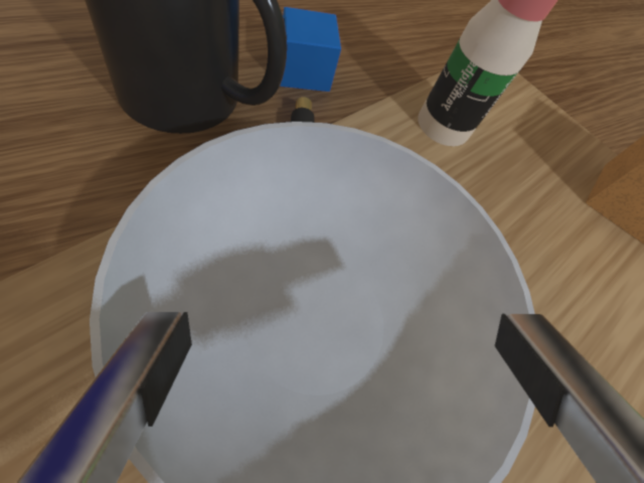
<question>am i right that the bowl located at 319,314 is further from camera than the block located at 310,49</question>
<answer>Nope</answer>
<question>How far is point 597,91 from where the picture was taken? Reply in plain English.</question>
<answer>Close to 364 millimetres.</answer>
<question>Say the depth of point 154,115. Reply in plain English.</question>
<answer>Point 154,115 sits about 230 millimetres away.</answer>
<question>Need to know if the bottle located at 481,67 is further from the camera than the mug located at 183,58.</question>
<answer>Yep</answer>
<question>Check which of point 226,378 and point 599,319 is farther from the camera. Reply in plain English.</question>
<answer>Point 599,319 is further away.</answer>
